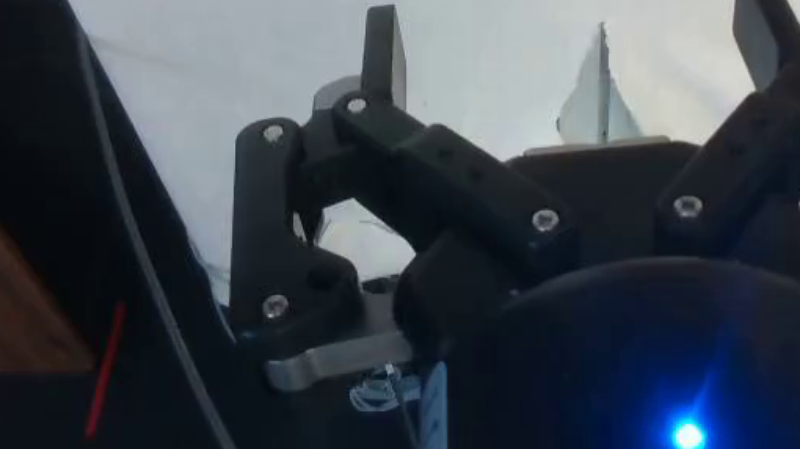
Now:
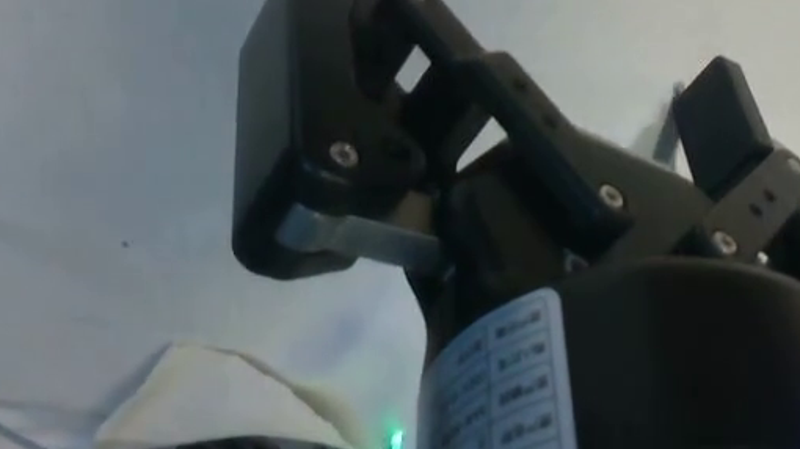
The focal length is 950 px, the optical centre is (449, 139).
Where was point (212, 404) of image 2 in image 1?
[363, 259]
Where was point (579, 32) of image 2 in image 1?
[533, 1]
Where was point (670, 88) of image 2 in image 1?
[596, 26]
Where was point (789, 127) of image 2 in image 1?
[678, 37]
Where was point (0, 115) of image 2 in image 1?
[217, 95]
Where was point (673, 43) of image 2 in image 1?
out of view
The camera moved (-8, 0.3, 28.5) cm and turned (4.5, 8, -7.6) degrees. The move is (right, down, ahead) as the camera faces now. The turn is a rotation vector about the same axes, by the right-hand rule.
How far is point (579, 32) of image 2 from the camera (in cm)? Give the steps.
Same point in image 1: (533, 1)
Lens distortion: small
Without the rotation = (533, 1) rotated by (-4.5, -8, 7.6) degrees = (413, 80)
Disparity in x = 413 - 579 = -166 px
Pixels from centre = 413 - 449 = -36 px
Depth = (focal length * move right - pixels from centre * move ahead) / disparity = (950 * (-8) - (-36) * 28.5) / (-166) = (-7600 - (-1026)) / (-166) = -6574 / (-166) = 39.6 cm
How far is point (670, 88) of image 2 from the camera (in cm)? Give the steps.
Same point in image 1: (596, 26)
Lens distortion: small
Without the rotation = (596, 26) rotated by (-4.5, -8, 7.6) degrees = (471, 113)
Disparity in x = 471 - 670 = -199 px
Pixels from centre = 471 - 449 = 22 px
Depth = (focal length * move right - pixels from centre * move ahead) / disparity = (950 * (-8) - 22 * 28.5) / (-199) = (-7600 - 627) / (-199) = -8227 / (-199) = 41.3 cm
